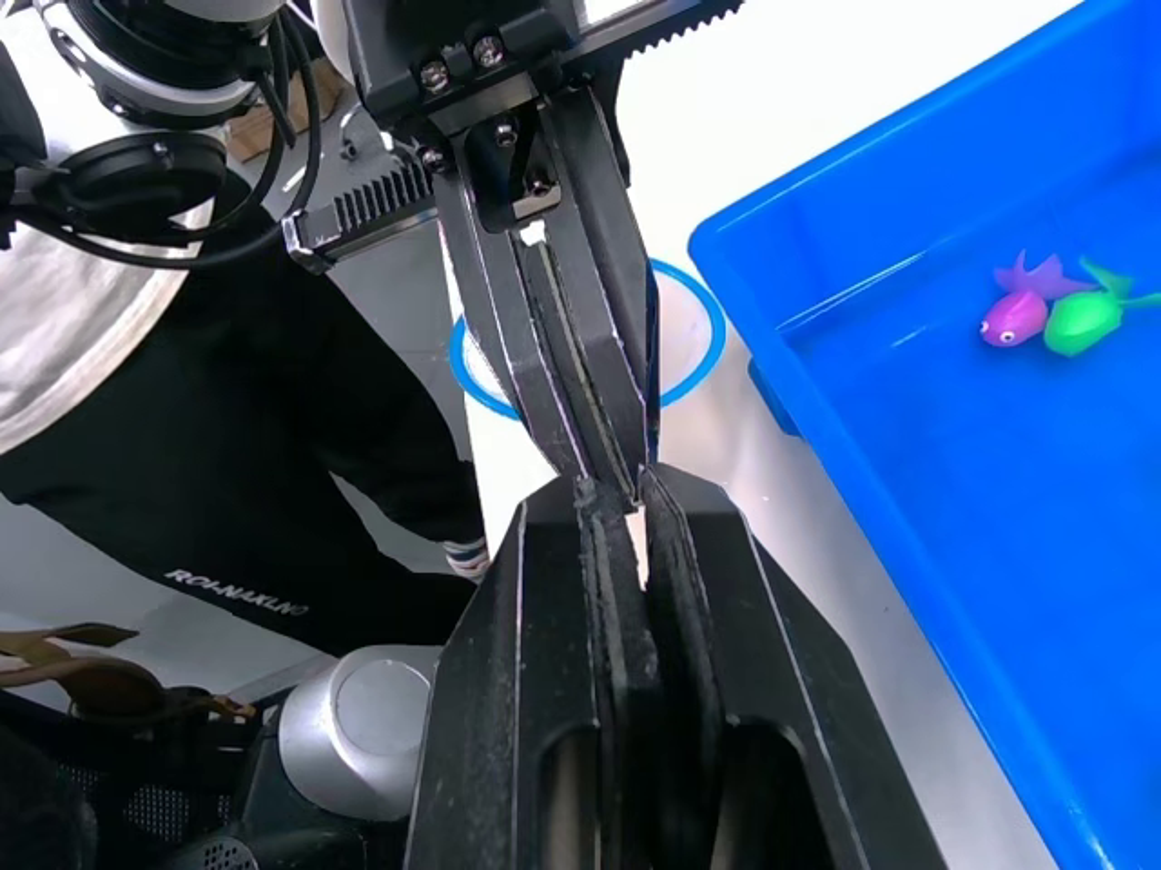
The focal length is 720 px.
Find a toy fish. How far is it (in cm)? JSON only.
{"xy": [1018, 318], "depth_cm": 23.9}
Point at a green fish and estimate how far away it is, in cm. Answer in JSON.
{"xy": [1082, 318], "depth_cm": 23.0}
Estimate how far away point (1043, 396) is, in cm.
23.6
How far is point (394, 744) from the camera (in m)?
0.35
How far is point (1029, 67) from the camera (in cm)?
23.4
